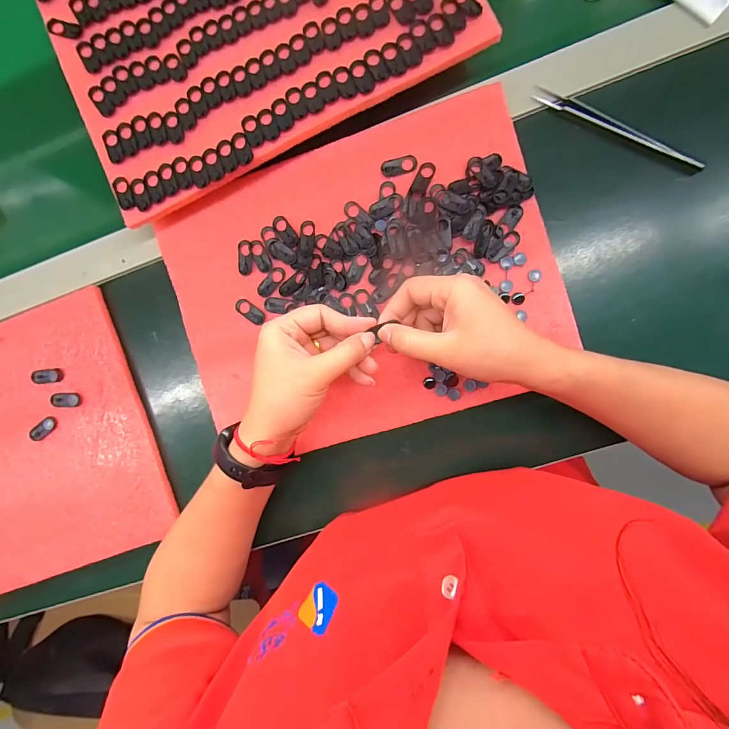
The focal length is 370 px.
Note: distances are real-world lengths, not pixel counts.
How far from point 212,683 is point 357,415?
20.8 centimetres

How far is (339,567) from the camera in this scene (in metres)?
0.245

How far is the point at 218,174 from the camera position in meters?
0.312

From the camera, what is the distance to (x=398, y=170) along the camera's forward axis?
1.074ft

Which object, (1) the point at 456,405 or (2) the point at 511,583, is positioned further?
(1) the point at 456,405

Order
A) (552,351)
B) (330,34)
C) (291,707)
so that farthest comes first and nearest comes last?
(330,34), (552,351), (291,707)

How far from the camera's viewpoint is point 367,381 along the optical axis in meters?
0.280

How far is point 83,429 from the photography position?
364 mm

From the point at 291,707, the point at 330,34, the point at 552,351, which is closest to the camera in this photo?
the point at 291,707

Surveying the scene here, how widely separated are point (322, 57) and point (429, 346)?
0.868 ft

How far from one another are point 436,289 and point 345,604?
20.9 cm

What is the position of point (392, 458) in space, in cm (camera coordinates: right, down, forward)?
(2.6, 8.8, 34.6)

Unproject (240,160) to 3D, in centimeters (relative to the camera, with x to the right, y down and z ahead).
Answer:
(-10.4, -17.2, 30.9)

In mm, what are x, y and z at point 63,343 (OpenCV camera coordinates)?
(-301, -21, 367)

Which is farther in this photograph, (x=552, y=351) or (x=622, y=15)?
(x=622, y=15)

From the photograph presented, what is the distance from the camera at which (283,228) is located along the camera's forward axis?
33.9 centimetres

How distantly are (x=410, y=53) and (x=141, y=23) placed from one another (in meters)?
0.251

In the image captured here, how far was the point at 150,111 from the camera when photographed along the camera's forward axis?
0.328 meters

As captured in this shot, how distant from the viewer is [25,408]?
0.371m

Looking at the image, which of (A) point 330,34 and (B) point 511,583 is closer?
(B) point 511,583

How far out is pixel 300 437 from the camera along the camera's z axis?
0.341 m

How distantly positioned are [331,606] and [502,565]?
10.4cm

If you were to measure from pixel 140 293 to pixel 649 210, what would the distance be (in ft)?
1.565
